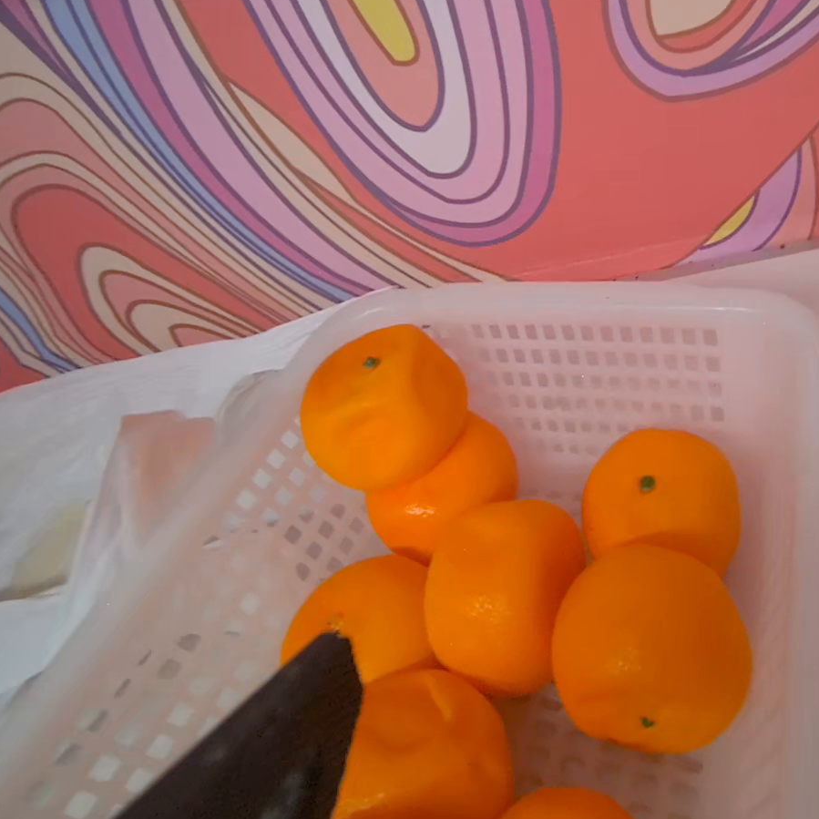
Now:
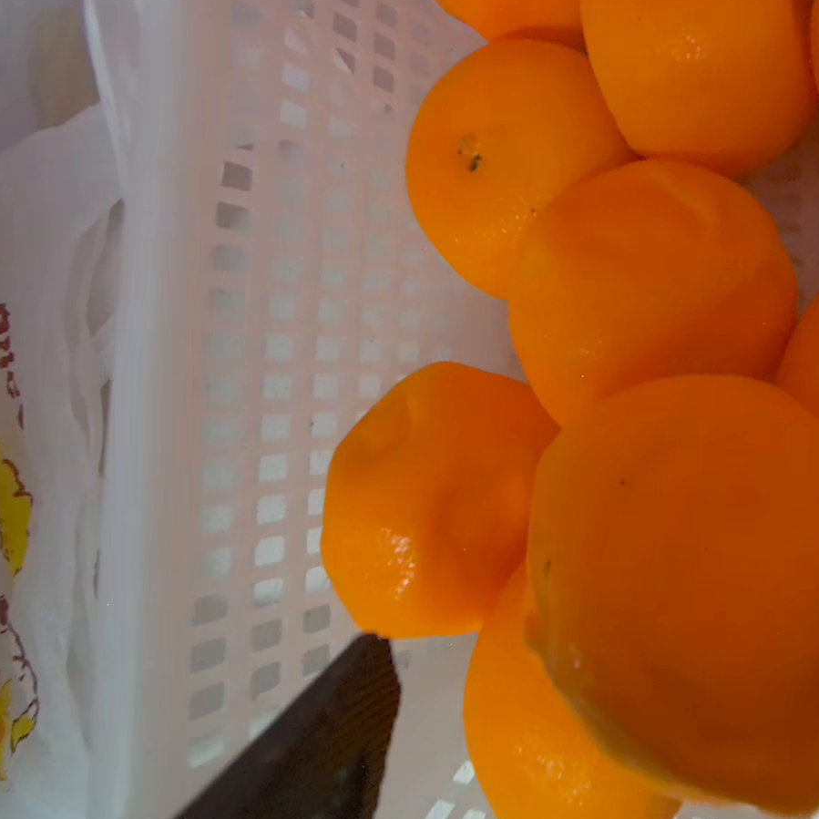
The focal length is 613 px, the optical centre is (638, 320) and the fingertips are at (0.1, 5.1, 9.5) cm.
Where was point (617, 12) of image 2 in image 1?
[443, 573]
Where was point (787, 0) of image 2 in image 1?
[537, 599]
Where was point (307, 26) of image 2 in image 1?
[262, 539]
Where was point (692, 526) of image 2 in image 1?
out of view
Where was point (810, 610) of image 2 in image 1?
out of view
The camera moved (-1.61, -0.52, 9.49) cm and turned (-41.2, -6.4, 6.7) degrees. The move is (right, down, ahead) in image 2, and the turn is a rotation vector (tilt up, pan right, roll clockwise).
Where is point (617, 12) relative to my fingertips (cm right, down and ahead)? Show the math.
In image 1: (443, 573)
Lens distortion: small, but non-square pixels can throw off triangulation
Depth ~ 15.3 cm
Right of the camera ~ -0.5 cm
Down from the camera ~ -7.2 cm
From the fingertips = (right, down, depth) - fingertips = (-0.5, -7.2, 15.3) - (0.1, 5.1, 9.5) = (-0.6, -12.3, 5.8) cm
Between the fingers? no
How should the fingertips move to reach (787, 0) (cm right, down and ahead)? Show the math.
In image 1: (537, 599)
Lens distortion: small, but non-square pixels can throw off triangulation
Depth ~ 14.7 cm
Right of the camera ~ 3.6 cm
Down from the camera ~ -7.2 cm
From the fingertips = (right, down, depth) - fingertips = (3.6, -7.2, 14.7) - (0.1, 5.1, 9.5) = (3.5, -12.3, 5.2) cm
Between the fingers? no
